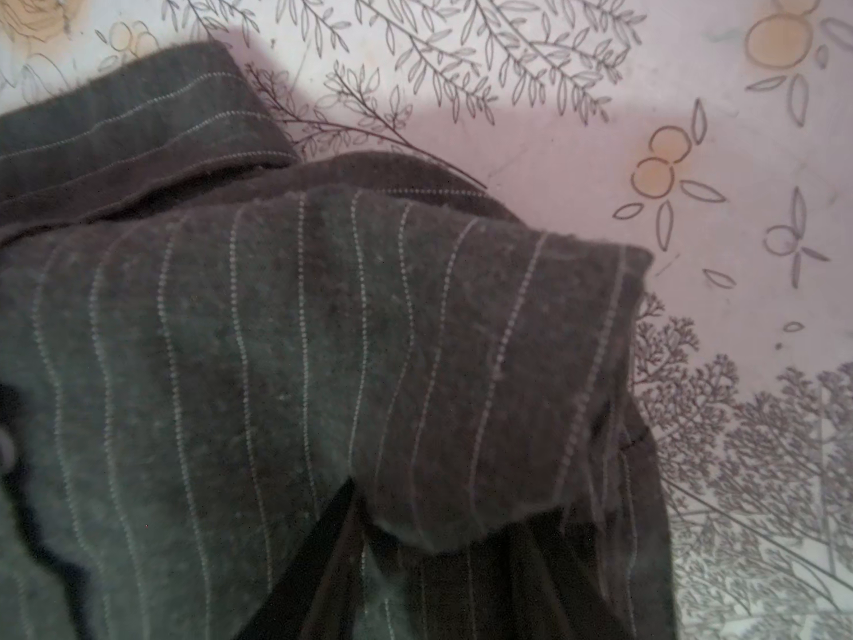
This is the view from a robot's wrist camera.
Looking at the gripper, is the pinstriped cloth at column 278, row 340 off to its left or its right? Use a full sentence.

The pinstriped cloth at column 278, row 340 is positioned to the gripper's left.

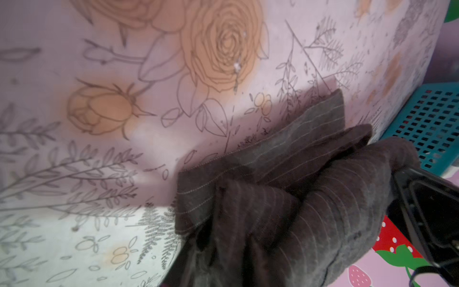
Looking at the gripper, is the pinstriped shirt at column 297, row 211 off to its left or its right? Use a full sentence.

The pinstriped shirt at column 297, row 211 is positioned to the gripper's right.

